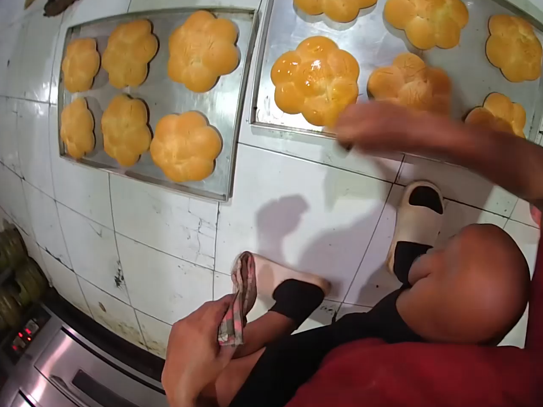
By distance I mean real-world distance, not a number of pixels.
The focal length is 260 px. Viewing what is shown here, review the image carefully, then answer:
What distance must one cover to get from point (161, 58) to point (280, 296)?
0.669m

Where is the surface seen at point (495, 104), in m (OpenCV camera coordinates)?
(0.496, -0.223, 0.399)

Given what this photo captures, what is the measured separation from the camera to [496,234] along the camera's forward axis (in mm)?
206

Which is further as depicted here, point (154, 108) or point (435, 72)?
point (154, 108)

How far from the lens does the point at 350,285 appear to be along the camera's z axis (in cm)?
70.1

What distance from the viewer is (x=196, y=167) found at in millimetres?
594

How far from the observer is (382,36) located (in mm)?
429

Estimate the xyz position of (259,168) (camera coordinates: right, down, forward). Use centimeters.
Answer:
(-2.8, -8.1, 61.2)

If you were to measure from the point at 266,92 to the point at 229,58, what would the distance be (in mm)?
112

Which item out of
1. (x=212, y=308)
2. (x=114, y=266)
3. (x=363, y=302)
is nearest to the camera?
(x=212, y=308)

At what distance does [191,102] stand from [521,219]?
0.970 m

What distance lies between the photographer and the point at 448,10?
0.317m

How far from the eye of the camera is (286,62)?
46.5 cm

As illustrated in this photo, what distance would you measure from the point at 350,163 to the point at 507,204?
488 mm

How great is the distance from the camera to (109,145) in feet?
2.010

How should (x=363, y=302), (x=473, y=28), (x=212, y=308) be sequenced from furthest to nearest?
(x=363, y=302), (x=473, y=28), (x=212, y=308)

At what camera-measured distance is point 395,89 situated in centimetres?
43.2

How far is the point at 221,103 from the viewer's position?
0.559 meters

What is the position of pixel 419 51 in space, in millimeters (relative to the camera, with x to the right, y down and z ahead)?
(297, -320, 414)

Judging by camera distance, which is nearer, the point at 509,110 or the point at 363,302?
the point at 509,110

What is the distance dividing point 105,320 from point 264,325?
122.4cm

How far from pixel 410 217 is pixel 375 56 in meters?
0.369
